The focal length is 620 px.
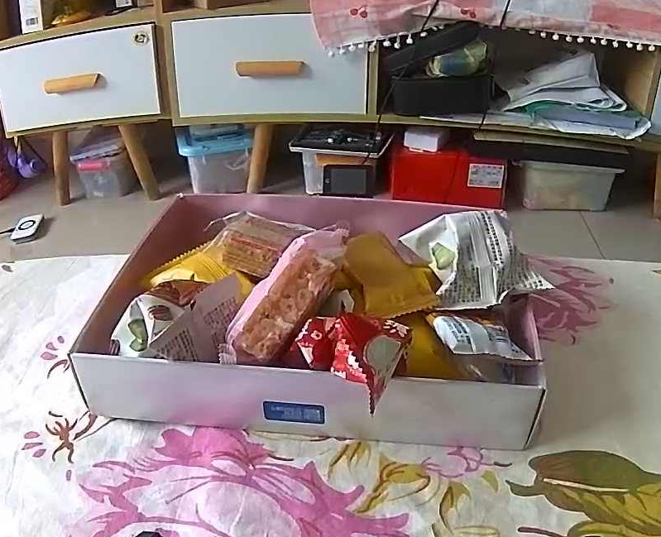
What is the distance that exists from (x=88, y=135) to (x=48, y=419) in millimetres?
1104

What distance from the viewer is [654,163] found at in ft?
4.067

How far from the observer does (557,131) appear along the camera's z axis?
1.102 metres

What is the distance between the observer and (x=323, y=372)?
0.963 feet

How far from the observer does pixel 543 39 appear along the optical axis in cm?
112.2

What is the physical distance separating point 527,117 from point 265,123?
50.3 cm

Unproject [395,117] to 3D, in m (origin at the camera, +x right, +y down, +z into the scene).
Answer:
(0.118, -0.291, 1.154)

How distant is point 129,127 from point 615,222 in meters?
1.037

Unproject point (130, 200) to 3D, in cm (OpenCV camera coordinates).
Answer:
(-44.1, -16.2, 131.5)

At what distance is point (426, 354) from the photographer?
312mm

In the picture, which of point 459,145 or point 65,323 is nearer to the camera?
point 65,323

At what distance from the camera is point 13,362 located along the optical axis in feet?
1.271

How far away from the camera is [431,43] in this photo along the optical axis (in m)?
1.055

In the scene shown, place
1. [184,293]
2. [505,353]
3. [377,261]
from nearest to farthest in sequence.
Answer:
[505,353], [184,293], [377,261]

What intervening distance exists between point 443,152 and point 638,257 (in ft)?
1.430

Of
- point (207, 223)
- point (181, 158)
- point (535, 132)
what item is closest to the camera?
point (207, 223)

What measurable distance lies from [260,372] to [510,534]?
14.5 cm

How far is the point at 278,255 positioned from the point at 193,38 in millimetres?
874

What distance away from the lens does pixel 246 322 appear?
308 mm

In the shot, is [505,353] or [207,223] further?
[207,223]

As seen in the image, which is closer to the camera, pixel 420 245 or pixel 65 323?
pixel 420 245

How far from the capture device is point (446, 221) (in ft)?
1.189

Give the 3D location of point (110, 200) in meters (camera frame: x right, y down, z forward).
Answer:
(-0.491, -0.166, 1.321)
